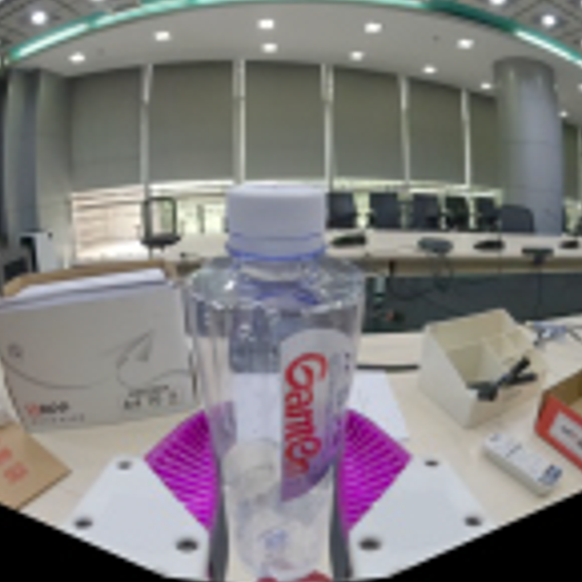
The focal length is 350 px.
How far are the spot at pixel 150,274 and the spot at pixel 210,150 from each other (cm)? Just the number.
459
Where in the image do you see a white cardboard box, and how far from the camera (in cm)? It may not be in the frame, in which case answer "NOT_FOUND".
94,339, 44cm
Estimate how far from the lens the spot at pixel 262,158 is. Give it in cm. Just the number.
483
